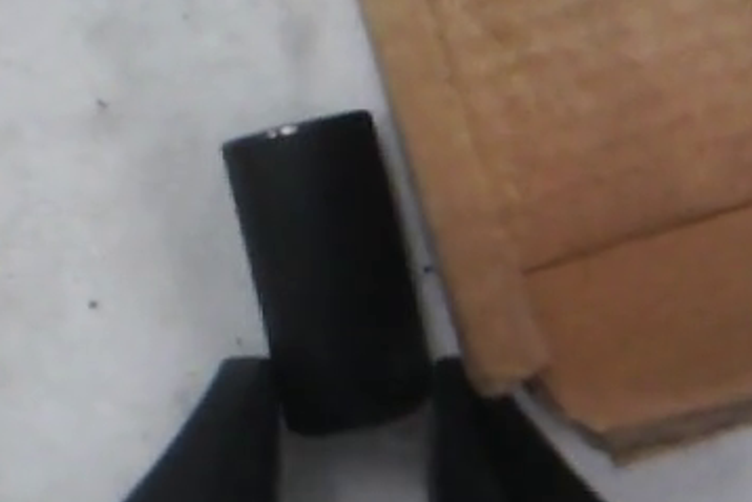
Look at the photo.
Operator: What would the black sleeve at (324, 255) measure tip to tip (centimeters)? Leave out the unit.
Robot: 3.5
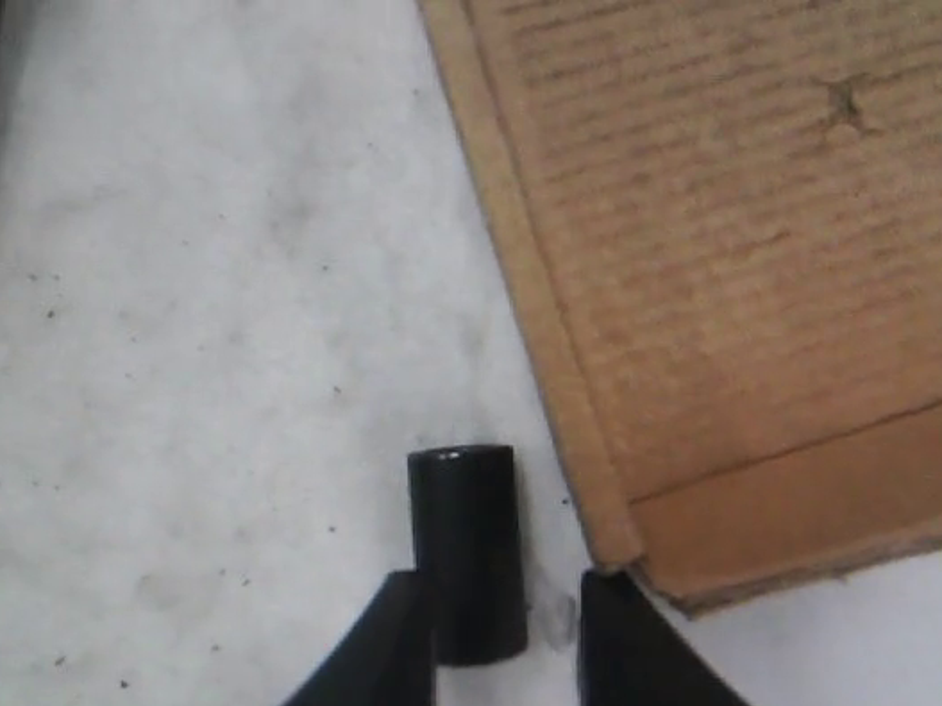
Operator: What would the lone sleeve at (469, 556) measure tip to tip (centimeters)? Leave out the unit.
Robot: 3.4
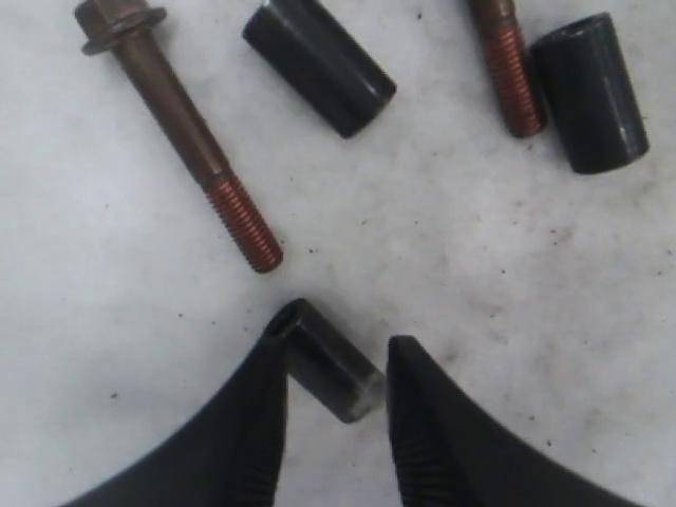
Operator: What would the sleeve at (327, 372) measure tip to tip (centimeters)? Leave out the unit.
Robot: 3.5
